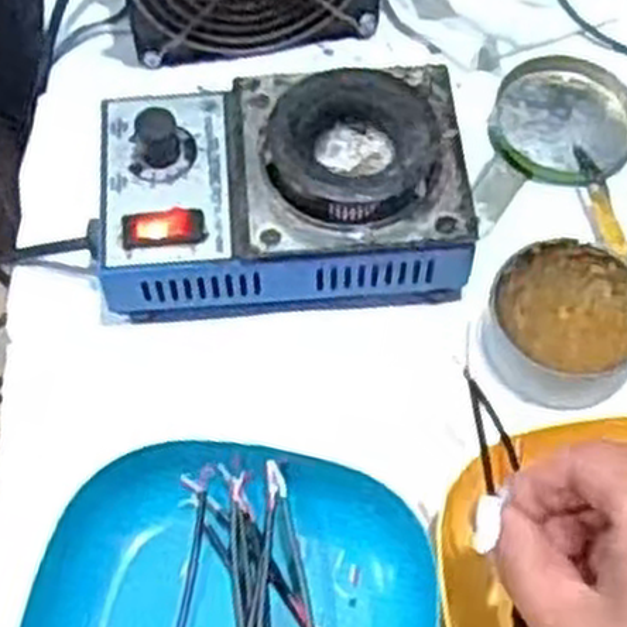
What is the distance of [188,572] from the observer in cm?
40.7

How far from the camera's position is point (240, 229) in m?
0.442

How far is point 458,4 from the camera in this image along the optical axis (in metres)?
0.537

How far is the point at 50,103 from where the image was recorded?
53.2 centimetres

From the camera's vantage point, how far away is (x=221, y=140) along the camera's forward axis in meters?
0.467

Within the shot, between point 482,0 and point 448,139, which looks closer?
point 448,139

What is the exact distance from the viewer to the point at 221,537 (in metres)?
0.414

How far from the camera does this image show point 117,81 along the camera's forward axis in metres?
0.542

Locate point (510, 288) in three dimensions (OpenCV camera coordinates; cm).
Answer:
(8.0, -1.0, 45.2)

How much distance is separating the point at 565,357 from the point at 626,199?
9.4 cm

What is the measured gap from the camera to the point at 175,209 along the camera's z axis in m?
0.444

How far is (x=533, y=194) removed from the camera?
49.9 centimetres

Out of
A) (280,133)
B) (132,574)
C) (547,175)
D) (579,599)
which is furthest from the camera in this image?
(547,175)

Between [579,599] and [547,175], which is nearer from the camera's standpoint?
[579,599]

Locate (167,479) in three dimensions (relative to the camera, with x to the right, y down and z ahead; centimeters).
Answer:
(-5.5, 6.3, 41.8)

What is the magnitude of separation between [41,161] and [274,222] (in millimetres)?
138

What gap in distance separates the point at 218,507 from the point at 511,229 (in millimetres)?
182

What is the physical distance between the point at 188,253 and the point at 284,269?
0.127ft

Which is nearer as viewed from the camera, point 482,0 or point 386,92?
point 386,92

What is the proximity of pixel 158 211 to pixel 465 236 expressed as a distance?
4.86 inches

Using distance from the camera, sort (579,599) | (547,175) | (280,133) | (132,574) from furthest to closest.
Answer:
(547,175) → (280,133) → (132,574) → (579,599)

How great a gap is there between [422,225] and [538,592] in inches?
6.64

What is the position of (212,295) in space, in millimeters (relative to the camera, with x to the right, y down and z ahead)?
(-41, -7, 452)
